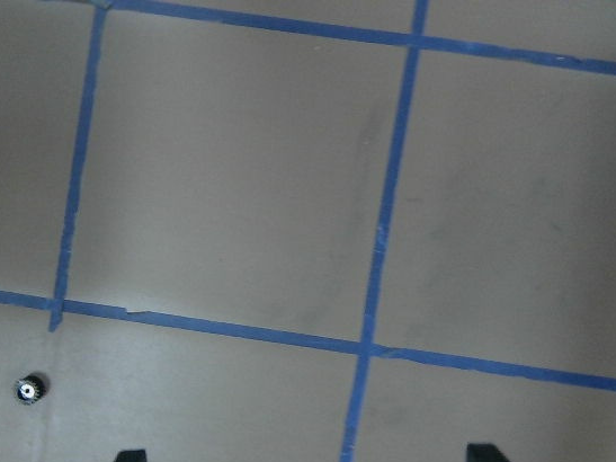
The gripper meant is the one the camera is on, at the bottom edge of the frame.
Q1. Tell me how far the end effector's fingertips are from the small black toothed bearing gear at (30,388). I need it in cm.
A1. 32.6 centimetres

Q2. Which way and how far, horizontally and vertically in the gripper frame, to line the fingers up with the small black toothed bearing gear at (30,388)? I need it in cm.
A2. 19.9 centimetres to the left, 6.4 centimetres down

